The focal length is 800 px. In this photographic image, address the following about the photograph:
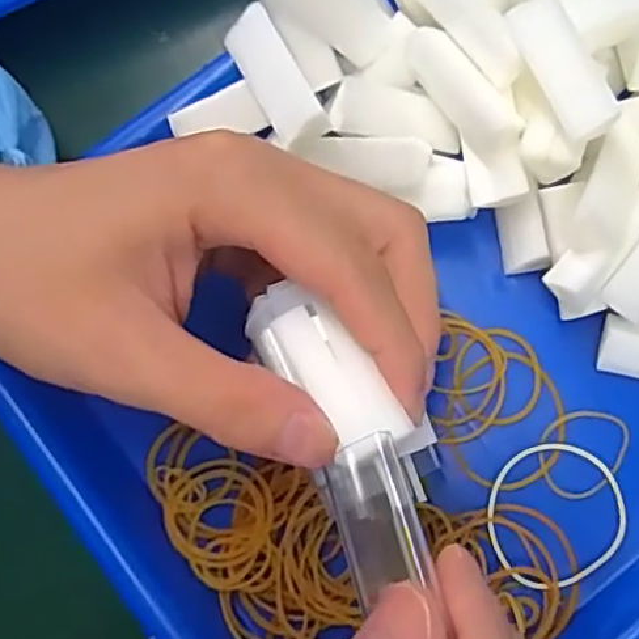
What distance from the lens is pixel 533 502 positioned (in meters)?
0.268

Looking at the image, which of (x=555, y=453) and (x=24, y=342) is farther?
(x=555, y=453)

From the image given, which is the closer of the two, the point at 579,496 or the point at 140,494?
the point at 579,496

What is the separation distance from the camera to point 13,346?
221 mm

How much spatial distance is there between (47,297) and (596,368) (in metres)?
0.177

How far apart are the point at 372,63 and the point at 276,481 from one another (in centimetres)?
14.8

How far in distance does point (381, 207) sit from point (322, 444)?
2.89 inches

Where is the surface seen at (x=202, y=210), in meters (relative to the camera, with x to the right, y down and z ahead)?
(-0.027, -0.027, 0.206)

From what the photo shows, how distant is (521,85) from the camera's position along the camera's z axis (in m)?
0.269

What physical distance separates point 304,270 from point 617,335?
0.412 feet

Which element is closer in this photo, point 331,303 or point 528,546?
point 331,303

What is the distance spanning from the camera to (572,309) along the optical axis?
260 millimetres

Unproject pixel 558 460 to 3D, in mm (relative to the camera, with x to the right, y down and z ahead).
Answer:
(84, 50, 269)

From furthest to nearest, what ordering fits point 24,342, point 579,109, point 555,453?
point 555,453 > point 579,109 > point 24,342

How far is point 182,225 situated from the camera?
0.209 meters

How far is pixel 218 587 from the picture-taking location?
0.896ft

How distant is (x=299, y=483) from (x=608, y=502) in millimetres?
107

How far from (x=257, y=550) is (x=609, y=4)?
8.54 inches

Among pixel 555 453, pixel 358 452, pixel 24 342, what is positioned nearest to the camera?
pixel 358 452

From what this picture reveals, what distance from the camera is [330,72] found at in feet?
0.936

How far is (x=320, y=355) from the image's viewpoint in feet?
0.692

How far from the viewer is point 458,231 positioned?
0.970ft

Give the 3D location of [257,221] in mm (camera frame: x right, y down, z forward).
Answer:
(-14, -24, 203)
